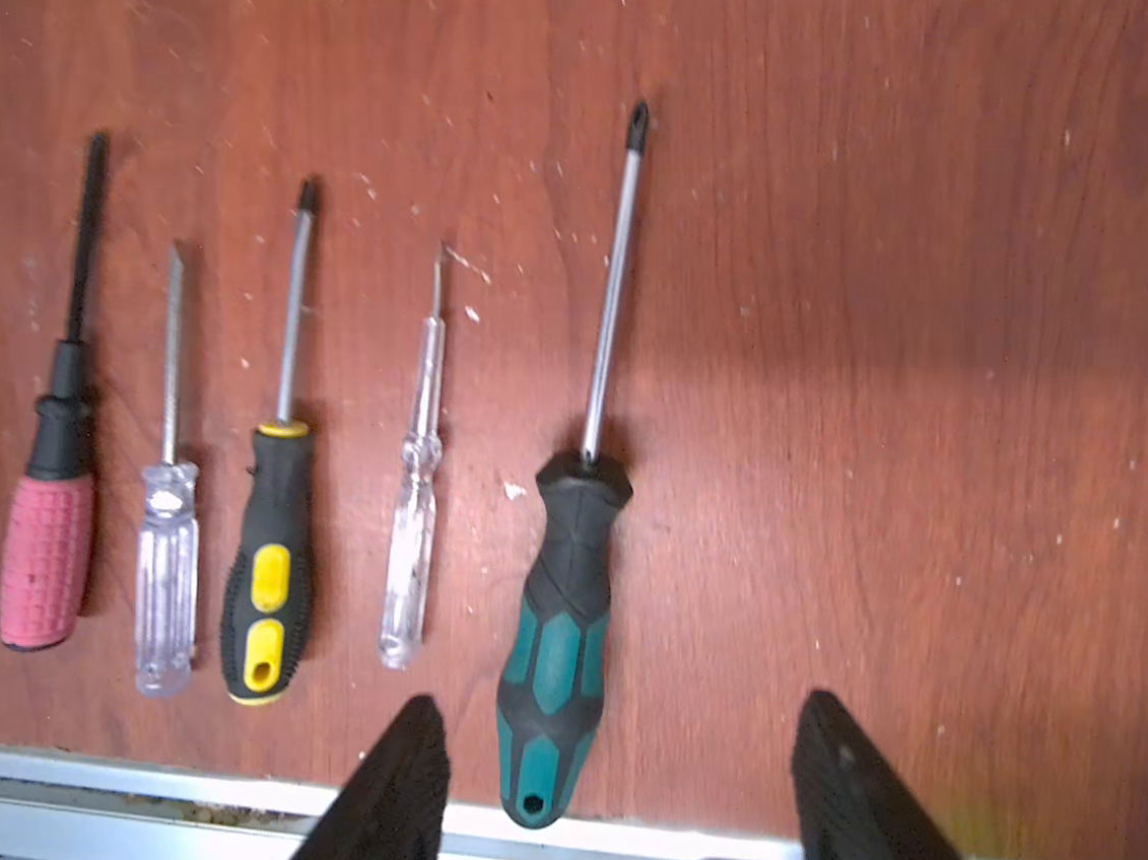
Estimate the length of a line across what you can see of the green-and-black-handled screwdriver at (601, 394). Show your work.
Real span: about 20.4 cm
Edges: (529, 827), (649, 109)
Span in pixels = sqrt((649 - 529)^2 + (827 - 109)^2) = 728 px
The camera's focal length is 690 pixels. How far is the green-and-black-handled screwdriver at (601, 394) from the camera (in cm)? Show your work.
Distance from the camera = focal length * real span / span in pixels = 690 * 20.4 / 728 = 19.3 cm
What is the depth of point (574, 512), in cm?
19.6
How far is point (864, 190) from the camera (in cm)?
20.5
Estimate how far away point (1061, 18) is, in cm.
19.6
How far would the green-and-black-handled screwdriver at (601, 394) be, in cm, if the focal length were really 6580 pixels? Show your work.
Distance from the camera = focal length * real span / span in pixels = 6580 * 20.4 / 728 = 184.4 cm
